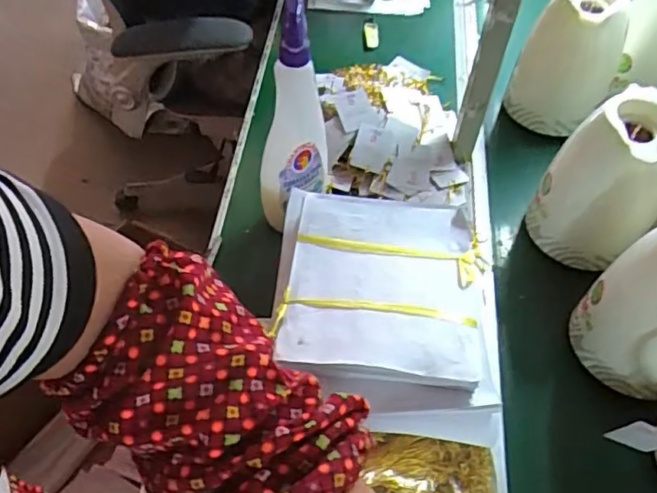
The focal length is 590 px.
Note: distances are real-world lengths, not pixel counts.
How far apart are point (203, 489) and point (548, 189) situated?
0.57 m

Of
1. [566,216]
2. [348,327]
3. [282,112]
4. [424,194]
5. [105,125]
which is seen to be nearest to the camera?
[348,327]

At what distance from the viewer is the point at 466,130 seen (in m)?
0.81

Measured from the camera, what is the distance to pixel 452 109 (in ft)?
2.92

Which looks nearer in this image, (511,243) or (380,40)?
(511,243)

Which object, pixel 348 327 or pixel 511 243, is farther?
pixel 511 243

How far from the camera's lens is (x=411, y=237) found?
63.5cm

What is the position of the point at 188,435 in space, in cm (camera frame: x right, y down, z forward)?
(-7.4, 10.0, 30.5)

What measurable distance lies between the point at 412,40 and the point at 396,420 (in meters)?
0.63

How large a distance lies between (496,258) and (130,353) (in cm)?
56.1

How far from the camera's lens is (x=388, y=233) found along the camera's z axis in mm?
637

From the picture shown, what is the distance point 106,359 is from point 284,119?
394mm

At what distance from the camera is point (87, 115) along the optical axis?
145.6 centimetres

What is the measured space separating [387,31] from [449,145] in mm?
214

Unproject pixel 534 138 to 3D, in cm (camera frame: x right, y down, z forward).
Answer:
(29.8, -15.5, 87.1)

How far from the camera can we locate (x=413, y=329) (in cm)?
54.7

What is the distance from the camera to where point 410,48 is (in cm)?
93.6

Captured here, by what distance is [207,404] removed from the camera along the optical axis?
1.015 feet

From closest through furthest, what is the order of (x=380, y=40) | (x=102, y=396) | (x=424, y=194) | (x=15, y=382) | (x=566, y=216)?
(x=15, y=382) → (x=102, y=396) → (x=566, y=216) → (x=424, y=194) → (x=380, y=40)

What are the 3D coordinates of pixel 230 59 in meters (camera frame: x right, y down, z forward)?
(-0.144, -0.273, 0.892)

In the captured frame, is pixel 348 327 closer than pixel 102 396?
No

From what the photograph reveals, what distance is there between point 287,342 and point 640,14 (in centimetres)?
72.0

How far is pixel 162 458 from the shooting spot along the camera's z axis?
32.1cm
